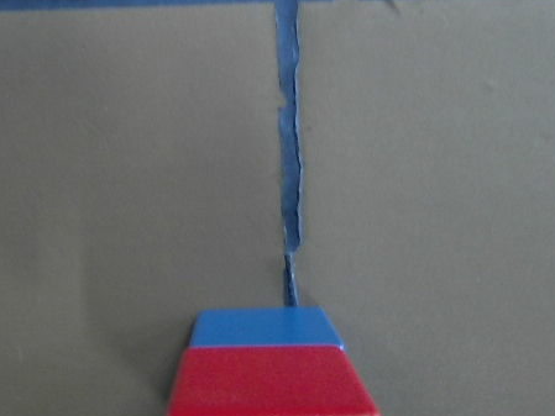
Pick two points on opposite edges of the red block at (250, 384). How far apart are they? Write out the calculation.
Actual size ≈ 4.9 cm
Edge pixels: (176, 384), (362, 384)
Size in pixels = 362 − 176 = 186 px
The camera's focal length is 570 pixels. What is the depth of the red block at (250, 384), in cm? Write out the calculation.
Distance from the camera = focal length × actual size ÷ size in pixels = 570 × 4.9 ÷ 186 = 15.0 cm
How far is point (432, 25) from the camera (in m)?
0.231
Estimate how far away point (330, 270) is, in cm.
22.7
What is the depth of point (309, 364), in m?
0.161
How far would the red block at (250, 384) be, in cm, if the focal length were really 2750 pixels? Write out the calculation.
Distance from the camera = focal length × actual size ÷ size in pixels = 2750 × 4.9 ÷ 186 = 72.4 cm
